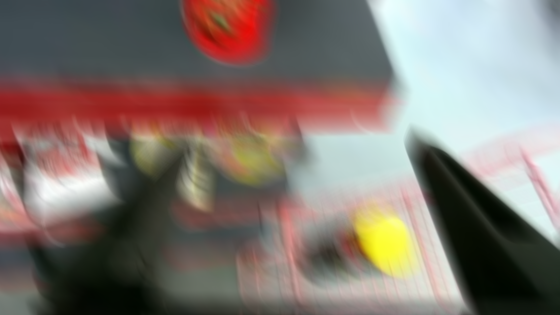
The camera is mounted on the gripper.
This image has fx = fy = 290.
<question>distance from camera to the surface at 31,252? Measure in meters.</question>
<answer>0.852 m</answer>
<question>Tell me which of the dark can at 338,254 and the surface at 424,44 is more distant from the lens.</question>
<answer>The surface at 424,44</answer>
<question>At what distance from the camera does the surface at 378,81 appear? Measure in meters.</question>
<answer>0.268 m</answer>
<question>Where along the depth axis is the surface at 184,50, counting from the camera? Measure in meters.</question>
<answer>0.236 m</answer>
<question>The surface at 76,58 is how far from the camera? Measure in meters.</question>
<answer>0.214 m</answer>
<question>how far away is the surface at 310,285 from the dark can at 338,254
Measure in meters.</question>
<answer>0.752 m</answer>
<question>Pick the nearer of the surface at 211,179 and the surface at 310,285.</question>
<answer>The surface at 211,179</answer>
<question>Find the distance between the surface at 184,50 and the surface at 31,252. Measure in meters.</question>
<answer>0.958 m</answer>
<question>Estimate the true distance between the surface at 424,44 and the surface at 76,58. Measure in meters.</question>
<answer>2.064 m</answer>
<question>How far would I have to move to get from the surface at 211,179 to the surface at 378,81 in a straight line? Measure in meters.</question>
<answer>0.441 m</answer>
